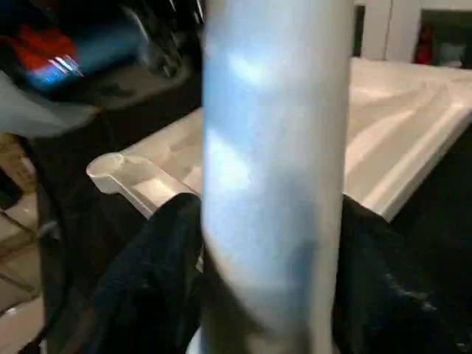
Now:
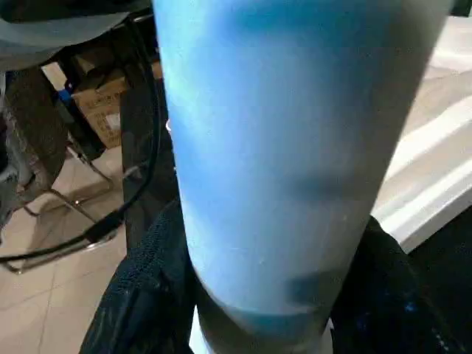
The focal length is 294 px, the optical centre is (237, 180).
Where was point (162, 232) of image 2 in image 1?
on the gripper
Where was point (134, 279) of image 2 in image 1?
on the gripper
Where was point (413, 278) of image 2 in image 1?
on the gripper
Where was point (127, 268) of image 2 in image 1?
on the gripper
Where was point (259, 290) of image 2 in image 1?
out of view
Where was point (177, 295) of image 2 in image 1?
on the gripper
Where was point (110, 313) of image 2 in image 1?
on the gripper
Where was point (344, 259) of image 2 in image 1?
on the gripper
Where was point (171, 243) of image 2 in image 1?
on the gripper
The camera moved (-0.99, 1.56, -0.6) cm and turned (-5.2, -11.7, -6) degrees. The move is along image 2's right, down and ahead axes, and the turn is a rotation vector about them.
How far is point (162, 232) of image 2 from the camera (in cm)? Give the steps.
Same point in image 1: it moves with the camera, so can't triangulate
Depth by eye ≈ 7.4 cm
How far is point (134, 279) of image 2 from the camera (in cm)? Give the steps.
Same point in image 1: it moves with the camera, so can't triangulate
Depth by eye ≈ 6.1 cm
